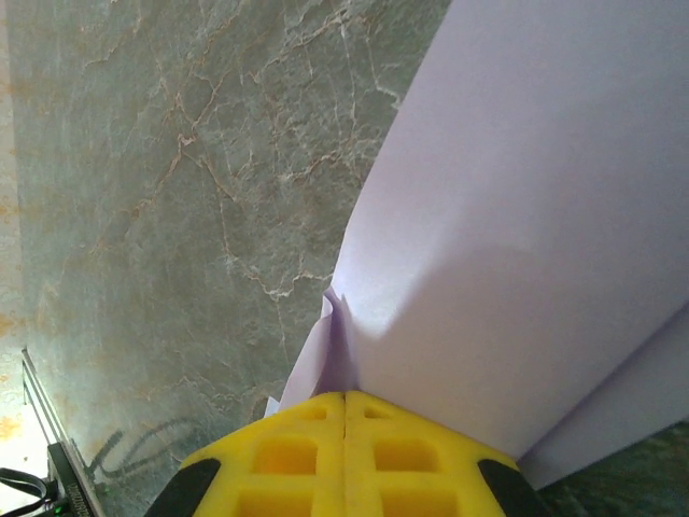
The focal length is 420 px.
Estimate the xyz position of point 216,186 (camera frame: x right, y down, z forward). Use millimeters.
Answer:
(-43, -22, 136)

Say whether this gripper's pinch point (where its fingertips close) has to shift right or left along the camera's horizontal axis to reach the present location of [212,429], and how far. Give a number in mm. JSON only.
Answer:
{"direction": "left", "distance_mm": 50}

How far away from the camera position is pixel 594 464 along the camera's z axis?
60 millimetres

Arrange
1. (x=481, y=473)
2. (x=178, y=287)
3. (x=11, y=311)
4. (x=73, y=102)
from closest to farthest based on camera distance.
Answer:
(x=481, y=473)
(x=178, y=287)
(x=73, y=102)
(x=11, y=311)

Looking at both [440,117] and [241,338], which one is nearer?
[440,117]

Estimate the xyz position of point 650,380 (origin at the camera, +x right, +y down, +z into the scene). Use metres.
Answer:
(0.040, 0.016, 0.055)

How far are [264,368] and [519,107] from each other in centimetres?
9.6

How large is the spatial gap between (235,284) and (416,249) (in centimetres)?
7.3

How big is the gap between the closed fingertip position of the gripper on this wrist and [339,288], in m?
0.028

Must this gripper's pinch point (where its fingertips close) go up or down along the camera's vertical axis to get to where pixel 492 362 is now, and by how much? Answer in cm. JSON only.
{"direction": "up", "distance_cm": 1.8}

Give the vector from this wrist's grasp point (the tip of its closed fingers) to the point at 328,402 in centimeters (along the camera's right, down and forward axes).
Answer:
(-0.4, -0.6, -0.9)

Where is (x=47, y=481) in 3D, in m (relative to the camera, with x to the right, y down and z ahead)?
(-0.248, 0.187, 0.343)

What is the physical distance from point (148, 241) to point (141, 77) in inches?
2.76

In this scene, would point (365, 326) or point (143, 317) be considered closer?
point (365, 326)

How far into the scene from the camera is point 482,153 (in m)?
0.067

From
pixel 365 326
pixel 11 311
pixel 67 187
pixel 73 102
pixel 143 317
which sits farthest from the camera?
pixel 11 311

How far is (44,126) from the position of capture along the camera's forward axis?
33.5cm

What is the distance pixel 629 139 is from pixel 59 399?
458mm

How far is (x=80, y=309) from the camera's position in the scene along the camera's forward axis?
0.288m

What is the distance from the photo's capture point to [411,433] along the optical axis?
72mm

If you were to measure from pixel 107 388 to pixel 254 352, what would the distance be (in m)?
0.181

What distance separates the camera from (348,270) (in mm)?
92

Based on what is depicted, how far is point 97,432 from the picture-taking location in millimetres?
280

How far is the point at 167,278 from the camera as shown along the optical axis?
6.71 inches

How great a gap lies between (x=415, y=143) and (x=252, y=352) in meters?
0.081

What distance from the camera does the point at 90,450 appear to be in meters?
0.298
